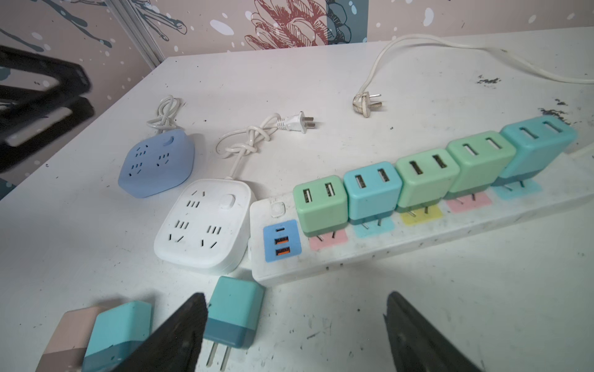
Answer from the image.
**Slicing the image top to bottom at a point between the strip and the teal plug, would the strip be in the right or left half? Format: JSON**
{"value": "right"}

**Holding the gripper still, which way must the strip be shifted, right or left as the camera sees it, to end up at the gripper? Format: JSON**
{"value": "left"}

**Coming at the white socket from the side opposite the gripper: is that from the left or right in the image? Format: JSON**
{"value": "left"}

